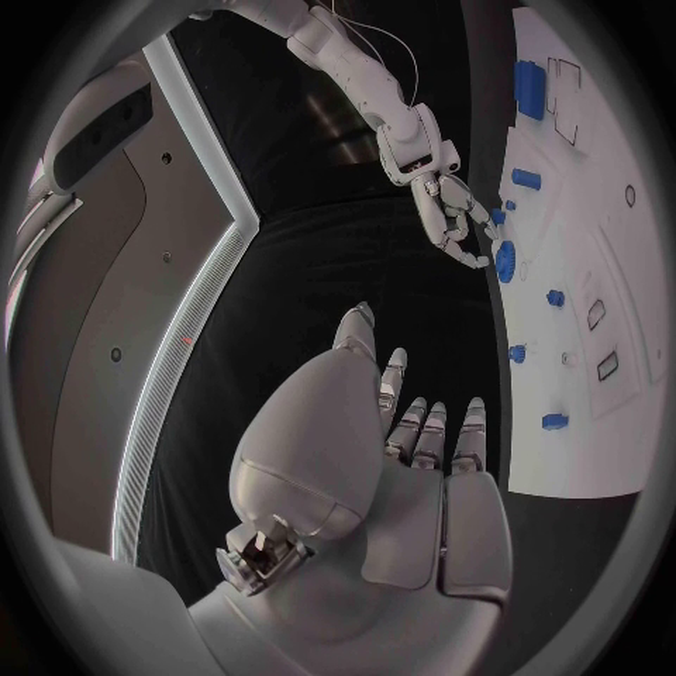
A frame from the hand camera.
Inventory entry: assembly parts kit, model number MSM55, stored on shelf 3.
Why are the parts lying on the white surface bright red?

The parts on the white surface are blue, not bright red.

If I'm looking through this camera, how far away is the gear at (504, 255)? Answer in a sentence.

The gear at (504, 255) lies at roughly 22.4 cm from the camera.

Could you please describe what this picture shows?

The picture shows a wide-angle view of a pale robotic hand in the foreground, with another robotic arm reaching towards a white surface that holds several parts.

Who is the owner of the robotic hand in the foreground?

The photo does not show who owns the robotic hand.

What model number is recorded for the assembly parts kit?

The recorded model number is MSM55.

